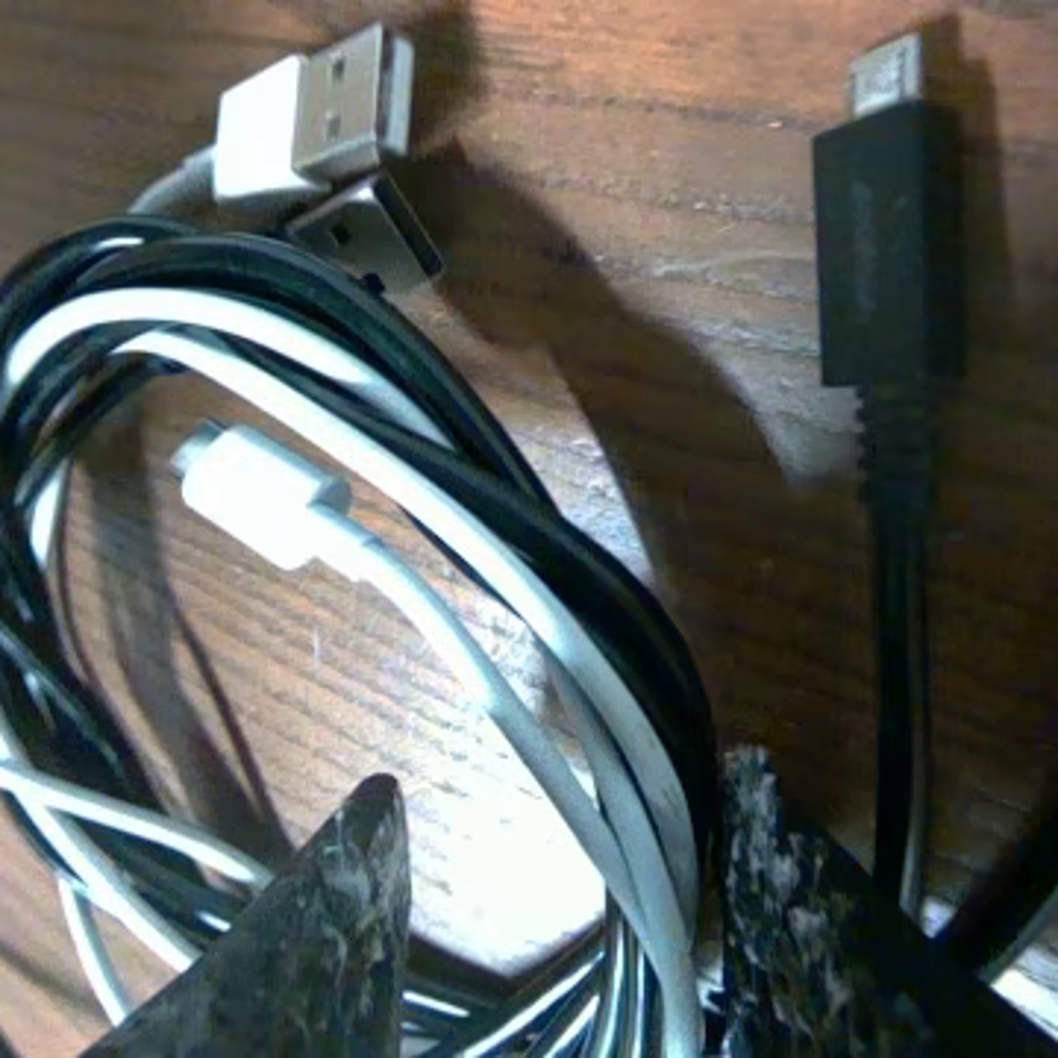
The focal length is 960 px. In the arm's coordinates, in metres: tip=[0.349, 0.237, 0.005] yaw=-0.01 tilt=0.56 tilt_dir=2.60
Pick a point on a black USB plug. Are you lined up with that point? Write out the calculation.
Black USB plug: pixel (889, 245)
Spot straight below the gripper: (601, 815)
Gap right in the picture: about 0.029 m
Gap up in the picture: about 0.060 m
Picture right, in the arm's axes = (cos(yaw), sin(yaw)) = (cos(-0.01), sin(-0.01)) = (1.000, -0.010)
Picture up, in the arm's axes = (-sin(yaw), cos(yaw)) = (0.010, 1.000)
Move = gap right * picture right + gap up * picture up = 0.029 * (1.000, -0.010) + 0.060 * (0.010, 1.000) = (0.030, 0.060) m
Target = tip + move = (0.349, 0.237) + (0.030, 0.060) = (0.379, 0.297) m
Length of the move = sqrt(0.030^2 + 0.060^2) = 0.067 m
Lined up (within 0.02 m)? 0.067 >= 0.02, so no
